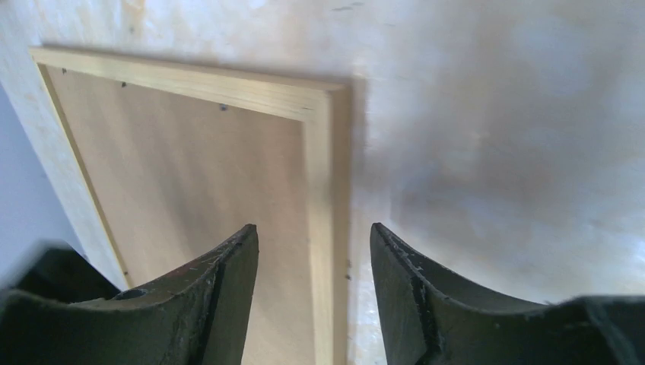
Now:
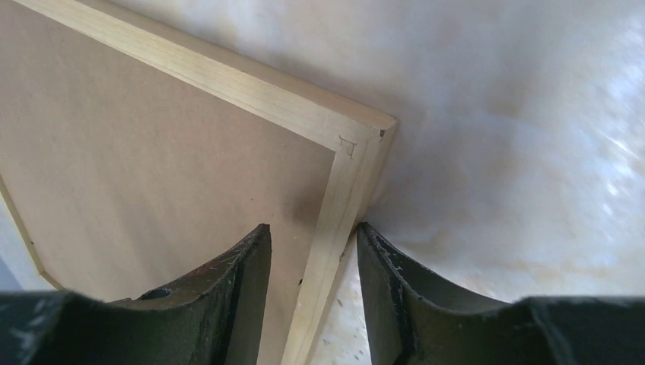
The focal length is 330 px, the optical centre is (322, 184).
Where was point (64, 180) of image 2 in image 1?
[139, 156]
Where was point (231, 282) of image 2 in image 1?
on the gripper
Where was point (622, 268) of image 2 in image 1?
out of view
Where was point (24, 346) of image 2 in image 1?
on the gripper
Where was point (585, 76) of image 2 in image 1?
out of view
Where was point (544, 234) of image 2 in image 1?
out of view
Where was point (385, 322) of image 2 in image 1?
on the gripper
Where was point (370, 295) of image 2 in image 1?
on the gripper
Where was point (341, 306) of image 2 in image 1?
hidden
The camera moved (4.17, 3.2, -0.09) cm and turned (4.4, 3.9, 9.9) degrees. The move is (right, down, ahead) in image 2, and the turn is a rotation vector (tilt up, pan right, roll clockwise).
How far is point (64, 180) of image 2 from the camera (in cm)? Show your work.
Same point in image 1: (139, 156)
Lens distortion: small
Corrected for the turn = (139, 156) rotated by (-4.4, -3.9, -9.9) degrees = (109, 216)
Shift in x = 109 − 64 = 45 px
Pixels from centre = 109 − 322 = -213 px
Depth = (focal length × move right − pixels from centre × move ahead) ÷ shift = (330 × 4.17 − (-213) × (-0.09)) ÷ 45 = (1376.1 − 19.17) ÷ 45 = 1356.93 ÷ 45 = 30.2 cm
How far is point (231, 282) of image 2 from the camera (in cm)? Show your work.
Same point in image 1: it moves with the camera, so can't triangulate
Estimated depth ≈ 8.4 cm
